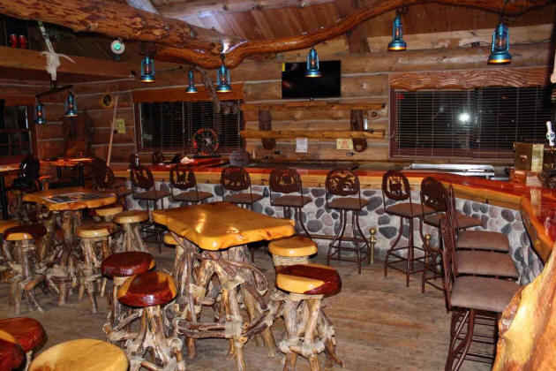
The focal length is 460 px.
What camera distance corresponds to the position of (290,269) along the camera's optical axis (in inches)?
119

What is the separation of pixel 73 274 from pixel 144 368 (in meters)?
1.69

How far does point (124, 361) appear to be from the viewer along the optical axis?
1.95 m

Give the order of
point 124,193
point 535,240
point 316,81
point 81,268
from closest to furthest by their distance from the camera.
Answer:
point 535,240 < point 81,268 < point 124,193 < point 316,81

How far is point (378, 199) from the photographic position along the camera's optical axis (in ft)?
18.2

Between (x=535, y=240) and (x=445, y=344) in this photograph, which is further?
(x=445, y=344)

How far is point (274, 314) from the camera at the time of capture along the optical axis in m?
3.26

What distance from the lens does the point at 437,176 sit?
205 inches

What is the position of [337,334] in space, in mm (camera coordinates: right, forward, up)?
(464, 3613, -1159)

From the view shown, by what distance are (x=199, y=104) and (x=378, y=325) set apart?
6291mm

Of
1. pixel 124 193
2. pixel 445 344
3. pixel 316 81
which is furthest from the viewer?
pixel 316 81

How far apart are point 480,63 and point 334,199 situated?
3.15m

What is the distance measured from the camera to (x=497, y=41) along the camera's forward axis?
4348 millimetres

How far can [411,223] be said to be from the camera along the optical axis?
4.71 m

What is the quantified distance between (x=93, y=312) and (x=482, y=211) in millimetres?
3816

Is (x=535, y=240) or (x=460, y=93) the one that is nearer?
(x=535, y=240)

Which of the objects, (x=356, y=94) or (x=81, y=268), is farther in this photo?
(x=356, y=94)

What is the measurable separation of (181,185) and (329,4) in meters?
3.33

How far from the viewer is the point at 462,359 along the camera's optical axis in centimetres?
275

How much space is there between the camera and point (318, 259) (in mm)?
5617

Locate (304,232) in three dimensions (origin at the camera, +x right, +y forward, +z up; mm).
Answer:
(348, 5992, -610)

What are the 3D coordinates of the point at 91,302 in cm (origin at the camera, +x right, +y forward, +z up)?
(-172, 427, -108)

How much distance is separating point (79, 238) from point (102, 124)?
19.6ft
